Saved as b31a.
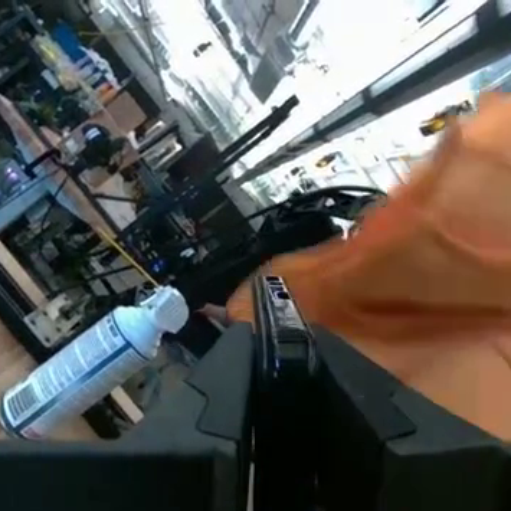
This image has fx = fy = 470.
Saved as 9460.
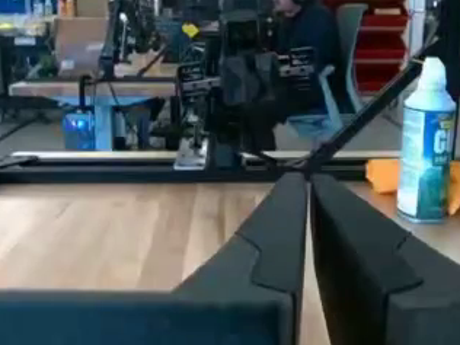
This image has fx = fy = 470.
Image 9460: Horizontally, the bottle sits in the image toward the right.
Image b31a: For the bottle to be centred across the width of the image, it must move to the right.
